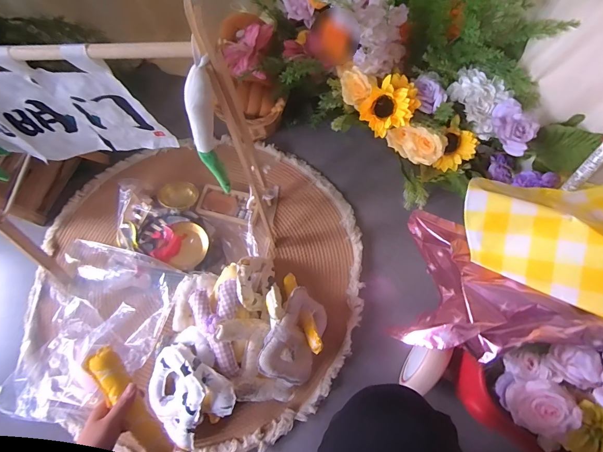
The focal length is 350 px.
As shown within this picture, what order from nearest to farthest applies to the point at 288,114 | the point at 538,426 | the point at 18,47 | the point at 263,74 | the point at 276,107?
the point at 18,47 < the point at 538,426 < the point at 263,74 < the point at 276,107 < the point at 288,114

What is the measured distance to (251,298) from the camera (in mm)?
747

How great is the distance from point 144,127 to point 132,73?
751 mm

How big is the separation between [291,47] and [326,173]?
1.086ft

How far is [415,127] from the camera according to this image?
69.8cm

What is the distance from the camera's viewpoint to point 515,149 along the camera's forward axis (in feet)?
1.893

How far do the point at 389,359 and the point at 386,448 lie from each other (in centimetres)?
37.8

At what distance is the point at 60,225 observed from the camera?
939 mm

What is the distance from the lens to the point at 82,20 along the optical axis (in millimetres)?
977

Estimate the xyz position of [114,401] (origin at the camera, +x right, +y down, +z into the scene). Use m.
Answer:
(-0.273, 0.257, 0.513)

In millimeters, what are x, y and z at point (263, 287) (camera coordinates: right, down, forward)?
(-88, 144, 815)

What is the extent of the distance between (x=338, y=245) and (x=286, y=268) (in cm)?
14.3

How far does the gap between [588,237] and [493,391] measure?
0.939 ft

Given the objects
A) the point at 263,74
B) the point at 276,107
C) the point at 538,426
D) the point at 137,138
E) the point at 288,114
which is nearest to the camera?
the point at 538,426

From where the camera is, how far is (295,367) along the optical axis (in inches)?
27.82

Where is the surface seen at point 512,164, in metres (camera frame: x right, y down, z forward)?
(0.445, -0.131, 0.736)

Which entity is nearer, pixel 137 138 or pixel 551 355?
pixel 551 355

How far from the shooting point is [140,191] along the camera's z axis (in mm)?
904

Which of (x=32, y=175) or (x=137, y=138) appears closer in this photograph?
(x=137, y=138)

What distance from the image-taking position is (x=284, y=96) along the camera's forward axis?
2.941 ft

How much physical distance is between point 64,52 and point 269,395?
0.663 meters

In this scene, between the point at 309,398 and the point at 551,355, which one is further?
the point at 309,398

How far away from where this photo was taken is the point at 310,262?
870mm
